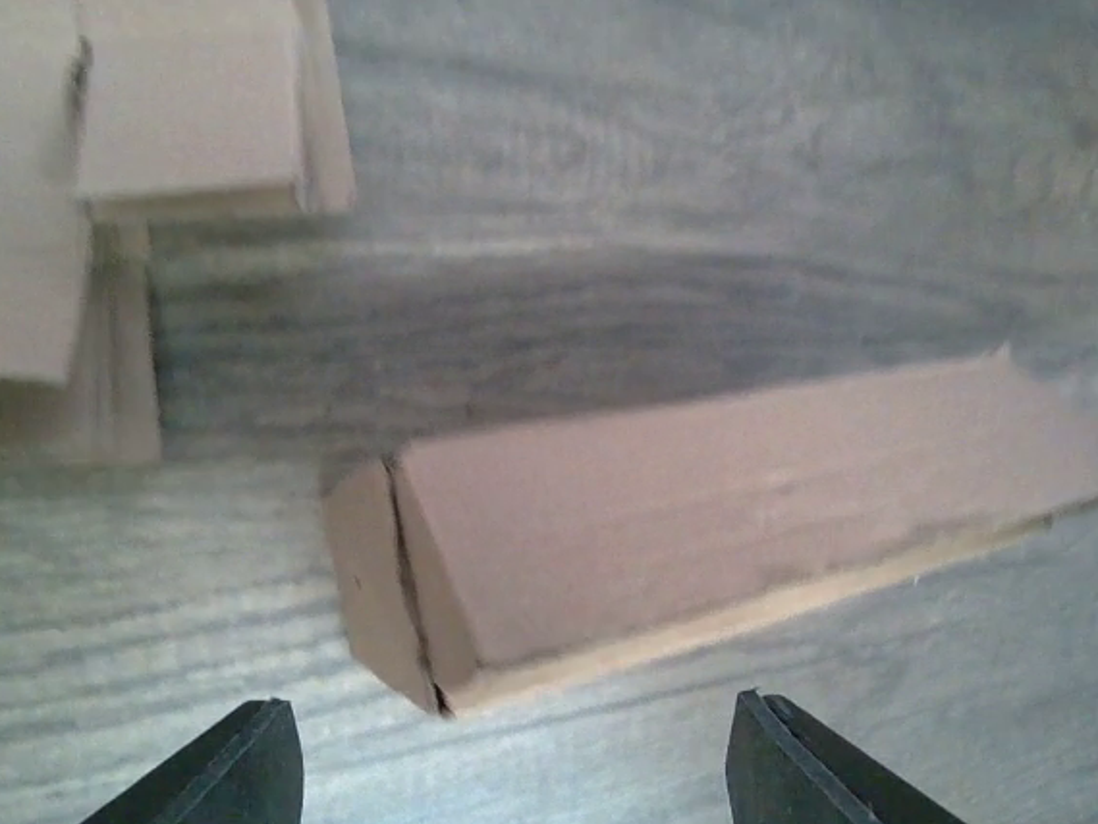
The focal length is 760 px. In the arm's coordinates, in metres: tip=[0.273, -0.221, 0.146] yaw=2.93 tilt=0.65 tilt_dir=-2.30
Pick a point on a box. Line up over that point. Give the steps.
Box: at (514, 560)
Spot straight below the gripper: (438, 693)
Error right in the image ≈ 0.011 m
Error up in the image ≈ 0.023 m
Image right, in the arm's axes = (cos(yaw), sin(yaw)) = (cos(2.93), sin(2.93)) = (-0.978, 0.210)
Image up, in the arm's axes = (-sin(yaw), cos(yaw)) = (-0.210, -0.978)
Move = error right × image right + error up × image up = 0.011 × (-0.978, 0.210) + 0.023 × (-0.210, -0.978) = (-0.016, -0.020) m
Target = tip + move = (0.273, -0.221) + (-0.016, -0.020) = (0.257, -0.241) m
Length of the move = √((-0.016)² + (-0.020)²) = 0.026 m
Lined up to begin with (within 0.02 m)? 0.026 ≥ 0.02, so no
